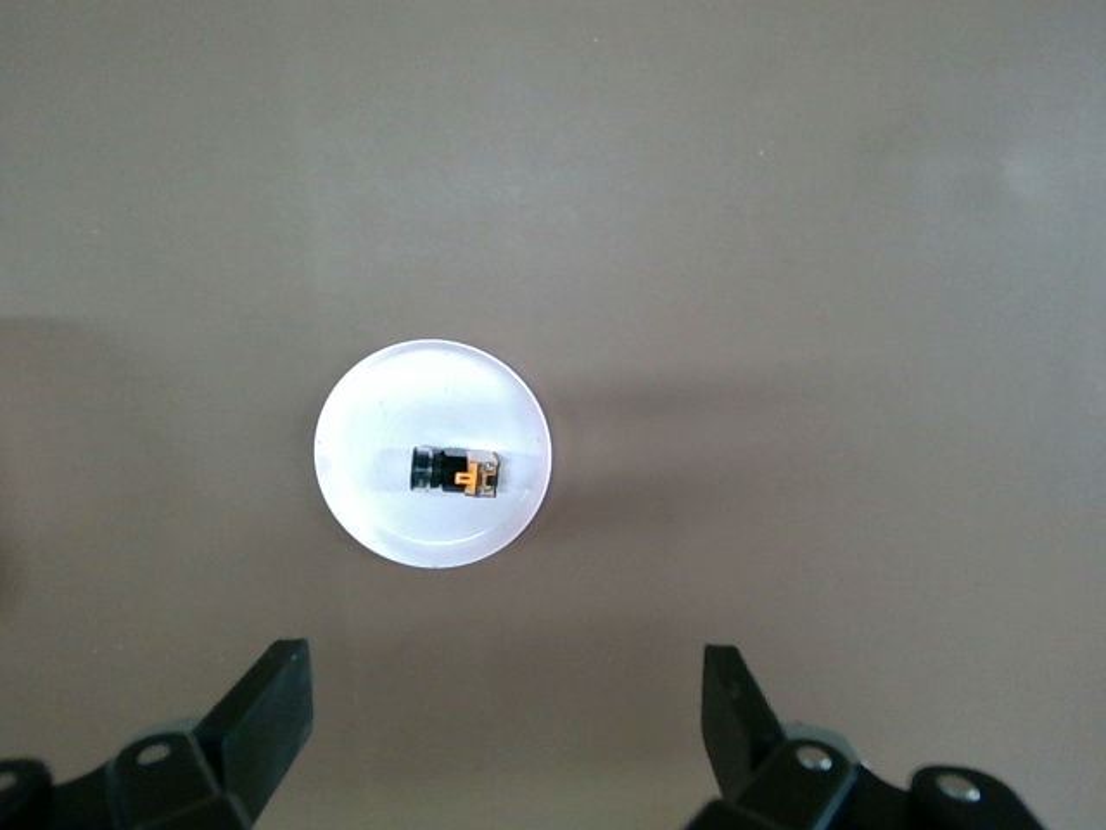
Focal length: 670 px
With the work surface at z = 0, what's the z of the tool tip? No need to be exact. roughly 38 cm
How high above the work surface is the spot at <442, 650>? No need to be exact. roughly 0 cm
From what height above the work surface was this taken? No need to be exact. roughly 53 cm
